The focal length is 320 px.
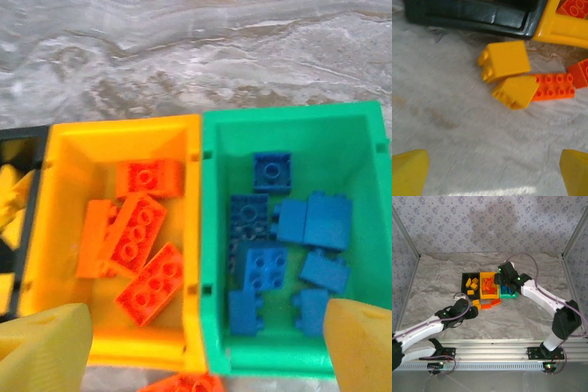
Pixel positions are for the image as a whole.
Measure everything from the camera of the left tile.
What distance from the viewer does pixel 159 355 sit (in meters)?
0.226

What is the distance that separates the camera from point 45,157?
246mm

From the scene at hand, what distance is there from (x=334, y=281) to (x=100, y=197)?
213 mm

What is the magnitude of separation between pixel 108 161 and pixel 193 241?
0.440 ft

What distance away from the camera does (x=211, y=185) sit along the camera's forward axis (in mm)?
212

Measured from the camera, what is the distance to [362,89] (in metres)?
0.295

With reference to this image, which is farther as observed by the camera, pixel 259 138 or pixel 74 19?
pixel 74 19

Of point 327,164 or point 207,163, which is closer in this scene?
point 207,163

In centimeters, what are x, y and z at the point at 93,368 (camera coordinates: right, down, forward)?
(-8.7, 14.7, 27.1)

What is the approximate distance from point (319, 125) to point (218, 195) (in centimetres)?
8.7

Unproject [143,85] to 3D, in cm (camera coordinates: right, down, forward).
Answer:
(-5.7, -11.9, 34.5)

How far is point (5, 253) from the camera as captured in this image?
12.40 inches

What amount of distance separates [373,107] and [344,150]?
0.042 m

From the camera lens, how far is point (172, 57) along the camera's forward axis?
34.8 cm

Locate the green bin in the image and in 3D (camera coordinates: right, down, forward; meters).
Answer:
[387,212], at (0.114, 0.010, 0.186)

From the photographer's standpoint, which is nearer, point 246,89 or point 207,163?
point 207,163

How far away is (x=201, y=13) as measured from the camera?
358 millimetres

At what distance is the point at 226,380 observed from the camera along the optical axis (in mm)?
248
